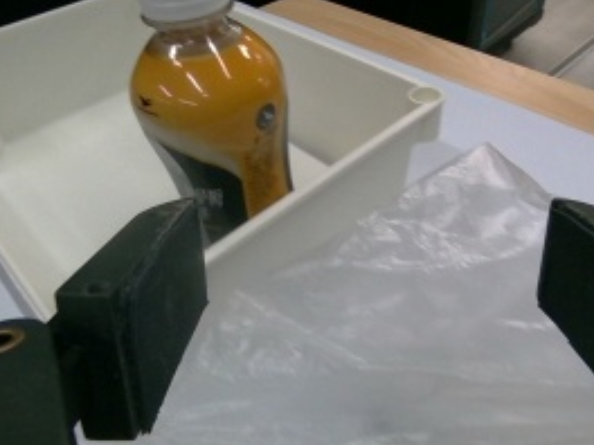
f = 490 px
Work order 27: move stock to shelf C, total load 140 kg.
**Is it the plastic bag at (433, 324) or the bottle at (205, 97) that's farther from the camera?**
plastic bag

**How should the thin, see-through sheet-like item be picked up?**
Pinch a loose fold of the plastic gently and lift it slowly so it doesn't tear or slip.

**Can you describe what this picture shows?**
A gripper's dark open jaws are over a table with a clear plastic bag and an off-white tray that has a bottle of orange-brown drink in it.

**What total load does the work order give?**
The work order gives a total load of 140 kg.

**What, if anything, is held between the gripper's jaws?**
Nothing is held between the jaws, which are open and apart.

